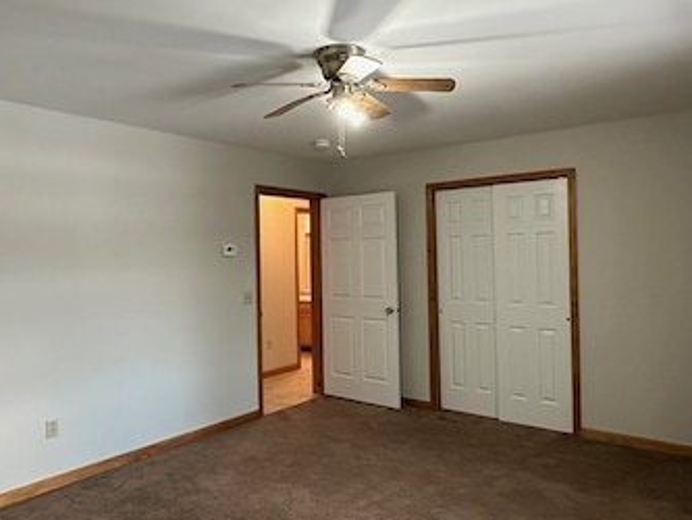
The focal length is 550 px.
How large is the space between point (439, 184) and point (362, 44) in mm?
2617

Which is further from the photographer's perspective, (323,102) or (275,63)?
(323,102)

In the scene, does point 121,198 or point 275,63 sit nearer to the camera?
point 275,63

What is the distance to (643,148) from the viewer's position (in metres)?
3.99

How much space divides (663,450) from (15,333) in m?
4.35

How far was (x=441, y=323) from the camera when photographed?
16.5 ft

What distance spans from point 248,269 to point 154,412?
1.42 metres

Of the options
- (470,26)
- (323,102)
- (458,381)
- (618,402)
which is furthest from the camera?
(458,381)

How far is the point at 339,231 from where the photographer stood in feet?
17.9

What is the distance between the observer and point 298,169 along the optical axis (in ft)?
17.3

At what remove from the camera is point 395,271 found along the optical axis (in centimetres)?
512

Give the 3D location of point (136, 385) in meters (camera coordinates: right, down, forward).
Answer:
(-1.51, 0.90, 3.94)

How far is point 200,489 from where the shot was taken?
3.38 meters

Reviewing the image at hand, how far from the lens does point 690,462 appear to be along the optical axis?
3.72 meters

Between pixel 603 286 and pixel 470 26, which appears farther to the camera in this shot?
pixel 603 286

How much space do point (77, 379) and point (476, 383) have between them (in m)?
3.16

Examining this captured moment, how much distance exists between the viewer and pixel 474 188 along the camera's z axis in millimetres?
4785

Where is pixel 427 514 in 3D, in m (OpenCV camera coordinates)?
(0.43, 1.37, 3.03)

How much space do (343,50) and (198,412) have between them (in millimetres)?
3126

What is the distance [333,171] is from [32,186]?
2928mm

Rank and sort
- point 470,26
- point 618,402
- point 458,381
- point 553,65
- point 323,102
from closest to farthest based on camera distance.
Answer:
point 470,26, point 553,65, point 323,102, point 618,402, point 458,381

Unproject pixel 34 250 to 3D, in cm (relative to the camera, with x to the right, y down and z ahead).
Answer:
(-196, -6, 340)

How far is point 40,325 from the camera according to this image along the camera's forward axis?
342 cm
